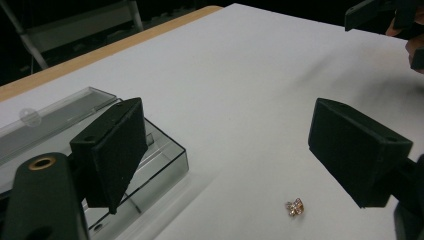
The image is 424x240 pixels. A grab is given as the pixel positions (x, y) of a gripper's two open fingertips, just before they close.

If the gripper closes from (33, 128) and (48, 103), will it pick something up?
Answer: No

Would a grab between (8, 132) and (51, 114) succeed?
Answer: No

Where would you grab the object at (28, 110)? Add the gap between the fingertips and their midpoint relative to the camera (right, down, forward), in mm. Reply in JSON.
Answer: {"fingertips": [[10, 118], [47, 114]], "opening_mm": 52, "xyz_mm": [-262, -4, 310]}

